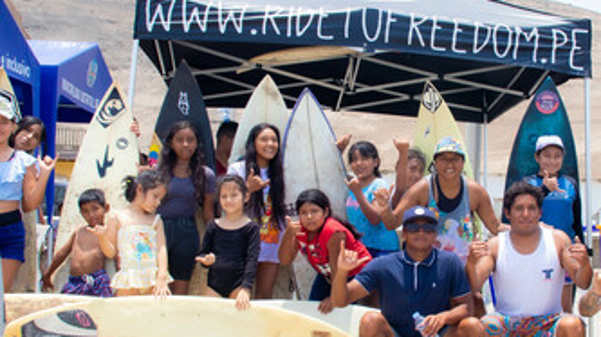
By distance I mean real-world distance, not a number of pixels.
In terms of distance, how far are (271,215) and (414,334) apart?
49.9 inches

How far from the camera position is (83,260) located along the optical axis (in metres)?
4.31

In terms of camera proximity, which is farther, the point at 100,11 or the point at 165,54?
the point at 100,11

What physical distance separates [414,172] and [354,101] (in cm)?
355

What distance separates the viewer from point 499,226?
3.88 metres

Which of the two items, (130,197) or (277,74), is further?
(277,74)

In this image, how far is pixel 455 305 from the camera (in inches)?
135

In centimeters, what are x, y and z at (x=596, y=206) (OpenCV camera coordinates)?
(687, 88, 1655)

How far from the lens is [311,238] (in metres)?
3.87

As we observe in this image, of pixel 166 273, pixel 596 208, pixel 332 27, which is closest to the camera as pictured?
pixel 166 273

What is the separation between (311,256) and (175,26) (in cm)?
203

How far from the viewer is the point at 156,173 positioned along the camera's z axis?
4.00 meters

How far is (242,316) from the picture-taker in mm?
3814

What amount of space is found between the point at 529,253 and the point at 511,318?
326 mm

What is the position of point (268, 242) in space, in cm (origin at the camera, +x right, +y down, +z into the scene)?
(-18, 42, 426)

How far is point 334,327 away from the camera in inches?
150

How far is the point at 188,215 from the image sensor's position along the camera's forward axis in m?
4.30

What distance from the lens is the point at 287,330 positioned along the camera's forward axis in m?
3.78

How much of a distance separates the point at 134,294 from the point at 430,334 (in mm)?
1584

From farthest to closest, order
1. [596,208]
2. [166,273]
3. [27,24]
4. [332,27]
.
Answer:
[27,24]
[596,208]
[332,27]
[166,273]

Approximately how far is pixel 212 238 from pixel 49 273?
1210mm

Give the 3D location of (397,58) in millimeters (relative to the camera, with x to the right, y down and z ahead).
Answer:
(858, -969, 6478)

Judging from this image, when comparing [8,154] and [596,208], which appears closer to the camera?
[8,154]
